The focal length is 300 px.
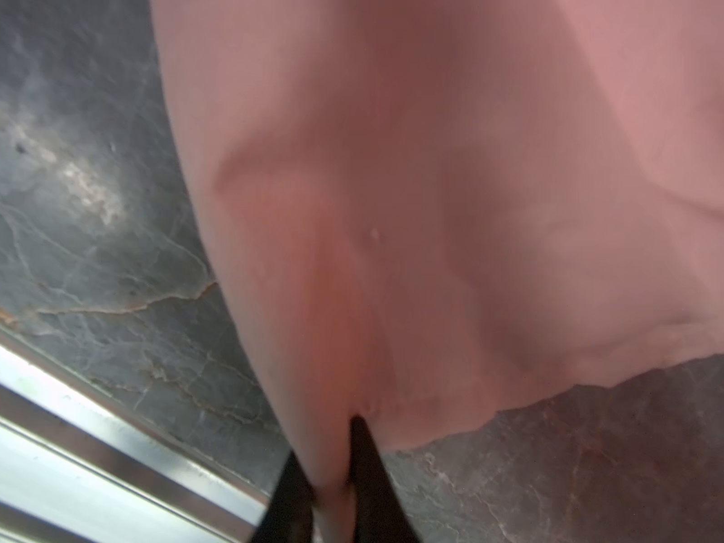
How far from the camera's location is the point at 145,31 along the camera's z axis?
62 millimetres

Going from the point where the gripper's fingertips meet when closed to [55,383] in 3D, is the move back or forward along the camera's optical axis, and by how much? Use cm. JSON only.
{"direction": "back", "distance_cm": 2.0}

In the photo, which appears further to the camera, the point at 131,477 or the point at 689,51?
the point at 689,51

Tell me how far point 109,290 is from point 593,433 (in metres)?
0.213

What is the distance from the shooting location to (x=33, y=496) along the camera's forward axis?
81 mm

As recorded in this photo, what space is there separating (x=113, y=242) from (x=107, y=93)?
33 millimetres

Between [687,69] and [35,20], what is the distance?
0.634ft

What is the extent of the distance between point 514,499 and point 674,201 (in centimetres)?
14.1

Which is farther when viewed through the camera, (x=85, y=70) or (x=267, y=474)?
(x=267, y=474)

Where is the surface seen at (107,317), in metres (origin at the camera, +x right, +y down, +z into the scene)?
(-0.068, 0.012, 0.075)

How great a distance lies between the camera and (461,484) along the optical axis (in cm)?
14.3

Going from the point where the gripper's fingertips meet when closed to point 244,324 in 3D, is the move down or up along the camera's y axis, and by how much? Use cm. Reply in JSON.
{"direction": "up", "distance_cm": 3.4}

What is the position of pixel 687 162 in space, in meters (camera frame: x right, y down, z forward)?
(0.125, -0.040, 0.133)

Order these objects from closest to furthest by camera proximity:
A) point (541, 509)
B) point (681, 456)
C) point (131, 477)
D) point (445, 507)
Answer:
point (131, 477), point (445, 507), point (541, 509), point (681, 456)

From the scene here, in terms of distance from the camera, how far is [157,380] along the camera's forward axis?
0.084m

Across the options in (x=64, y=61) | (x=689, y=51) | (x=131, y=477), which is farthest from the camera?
(x=689, y=51)

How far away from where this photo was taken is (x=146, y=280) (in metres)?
0.076

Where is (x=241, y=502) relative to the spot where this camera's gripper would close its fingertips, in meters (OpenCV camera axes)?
(-0.031, 0.029, 0.011)

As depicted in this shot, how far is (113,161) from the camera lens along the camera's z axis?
6.6cm

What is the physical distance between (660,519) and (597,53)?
0.262m

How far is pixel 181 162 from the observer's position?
71mm

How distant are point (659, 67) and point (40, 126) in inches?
7.30

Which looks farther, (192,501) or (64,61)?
(192,501)

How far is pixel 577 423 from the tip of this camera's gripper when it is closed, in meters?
0.131

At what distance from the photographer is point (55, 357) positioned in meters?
0.073

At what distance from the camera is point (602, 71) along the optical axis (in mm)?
110

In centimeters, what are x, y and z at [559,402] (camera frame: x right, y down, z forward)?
(8.7, 5.5, 14.9)
